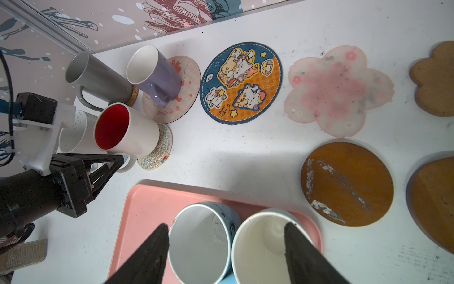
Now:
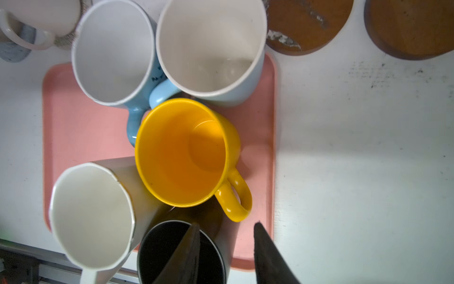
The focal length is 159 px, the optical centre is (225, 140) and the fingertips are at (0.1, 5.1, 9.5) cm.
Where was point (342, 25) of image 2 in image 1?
[385, 211]
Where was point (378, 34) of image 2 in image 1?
[426, 228]
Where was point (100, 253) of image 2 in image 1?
out of view
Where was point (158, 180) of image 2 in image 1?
out of view
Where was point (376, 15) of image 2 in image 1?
[420, 211]
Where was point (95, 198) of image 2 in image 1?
out of view
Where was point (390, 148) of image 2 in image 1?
out of view
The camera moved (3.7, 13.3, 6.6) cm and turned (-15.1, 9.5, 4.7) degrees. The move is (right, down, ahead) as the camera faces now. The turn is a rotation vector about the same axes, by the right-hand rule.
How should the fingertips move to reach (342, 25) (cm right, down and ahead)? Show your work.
Match in image 1: (385, 211)
Lens distortion: small, but non-square pixels can throw off triangulation
Estimated depth ≈ 18.2 cm
Right of the camera ≈ 13.4 cm
Down from the camera ≈ -12.3 cm
From the fingertips = (right, down, depth) - fingertips = (13.4, -12.3, 18.2) - (0.1, 5.1, 9.5) = (13.3, -17.4, 8.7) cm
If I closed now, would that point be between the fingertips? no
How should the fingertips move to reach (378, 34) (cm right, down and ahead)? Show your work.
Match in image 1: (426, 228)
Lens distortion: small, but non-square pixels can throw off triangulation
Estimated depth ≈ 17.6 cm
Right of the camera ≈ 17.0 cm
Down from the camera ≈ -10.9 cm
From the fingertips = (right, down, depth) - fingertips = (17.0, -10.9, 17.6) - (0.1, 5.1, 9.5) = (16.9, -16.0, 8.1) cm
If I closed now, would that point be between the fingertips? no
